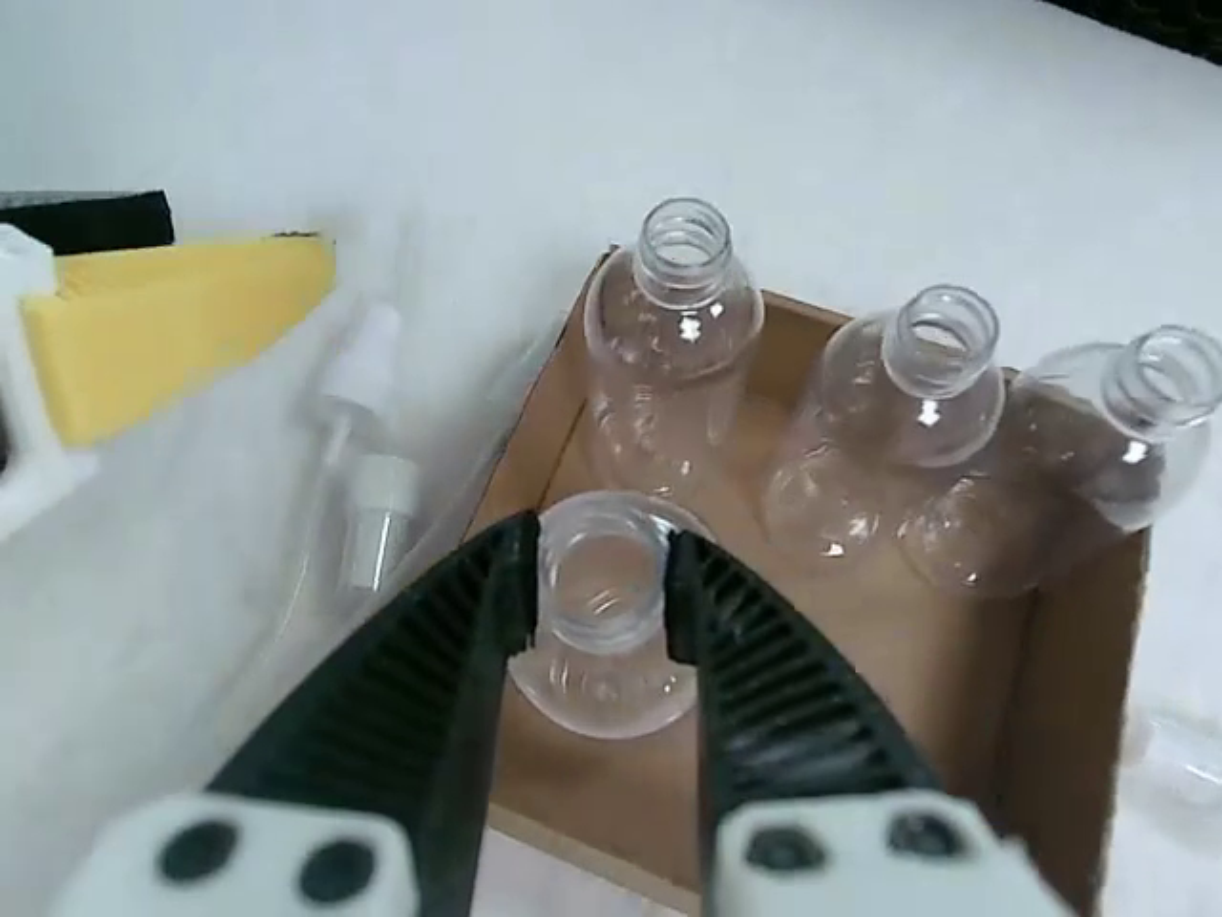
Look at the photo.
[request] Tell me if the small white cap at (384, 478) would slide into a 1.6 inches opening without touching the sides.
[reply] Yes
